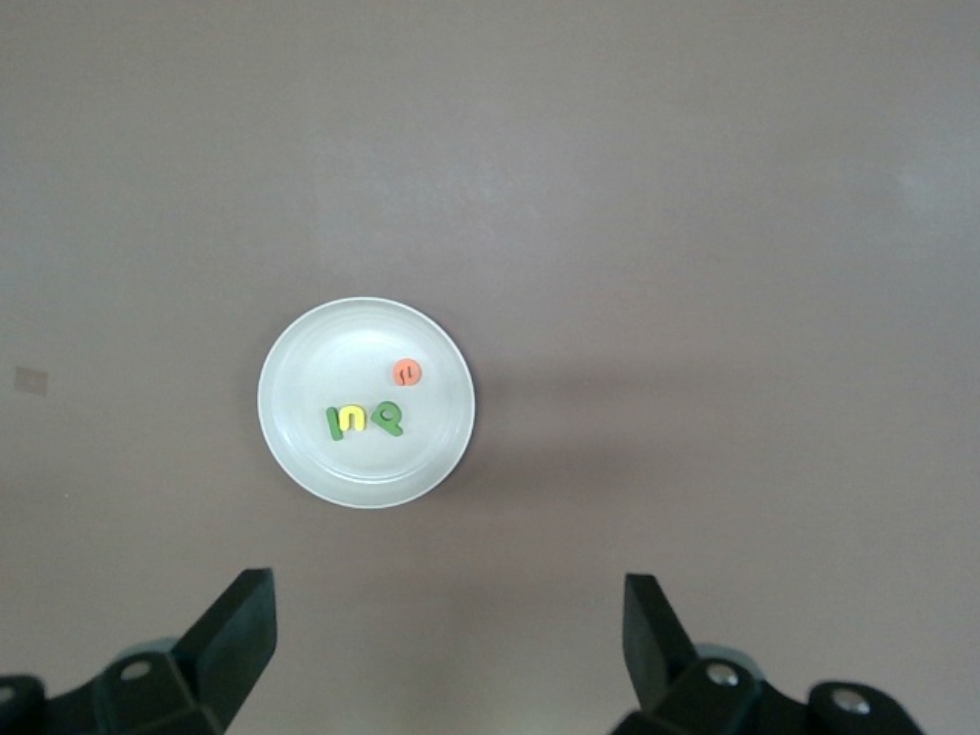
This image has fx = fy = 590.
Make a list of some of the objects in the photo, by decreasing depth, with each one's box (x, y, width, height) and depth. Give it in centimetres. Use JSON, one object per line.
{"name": "green letter", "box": [371, 401, 32, 35], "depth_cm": 56.4}
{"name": "white plate", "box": [257, 297, 218, 211], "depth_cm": 56.4}
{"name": "yellow letter", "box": [338, 404, 28, 28], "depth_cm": 56.1}
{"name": "orange letter", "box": [394, 358, 29, 28], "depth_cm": 55.9}

